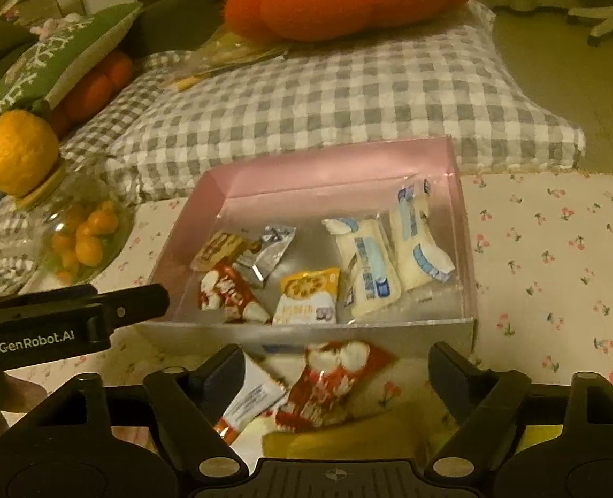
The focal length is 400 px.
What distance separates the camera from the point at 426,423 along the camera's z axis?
22.0 centimetres

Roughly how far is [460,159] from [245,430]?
1.008ft

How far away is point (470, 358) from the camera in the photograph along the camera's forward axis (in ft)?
0.791

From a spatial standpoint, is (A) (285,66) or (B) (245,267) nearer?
(B) (245,267)

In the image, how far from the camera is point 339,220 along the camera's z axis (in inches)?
13.00

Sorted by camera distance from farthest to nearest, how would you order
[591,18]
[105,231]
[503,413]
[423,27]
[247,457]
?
[591,18] > [423,27] > [105,231] > [247,457] > [503,413]

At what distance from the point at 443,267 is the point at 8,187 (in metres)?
0.446

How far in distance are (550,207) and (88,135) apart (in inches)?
28.07

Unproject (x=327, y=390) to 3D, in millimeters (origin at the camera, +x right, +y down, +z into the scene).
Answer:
(11, 82, 222)

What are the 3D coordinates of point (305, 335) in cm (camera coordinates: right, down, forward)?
(-0.1, 5.4, 24.7)

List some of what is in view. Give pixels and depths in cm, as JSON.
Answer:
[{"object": "pink shallow box", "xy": [337, 161], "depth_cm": 38.5}, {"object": "yellow packet", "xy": [307, 298], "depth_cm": 29.7}, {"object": "white sachet", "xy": [246, 405], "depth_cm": 24.1}, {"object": "red-and-white packet", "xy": [230, 298], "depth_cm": 29.0}, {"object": "gingham cushion", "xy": [337, 100], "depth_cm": 40.0}]

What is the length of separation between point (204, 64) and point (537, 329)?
56.6 cm

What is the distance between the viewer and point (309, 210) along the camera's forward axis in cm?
38.8

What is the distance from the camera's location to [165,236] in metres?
0.441

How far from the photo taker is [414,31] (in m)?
0.481

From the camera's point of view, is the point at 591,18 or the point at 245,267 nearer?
the point at 245,267

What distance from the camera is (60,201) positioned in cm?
40.2

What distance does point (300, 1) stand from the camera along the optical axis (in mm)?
411
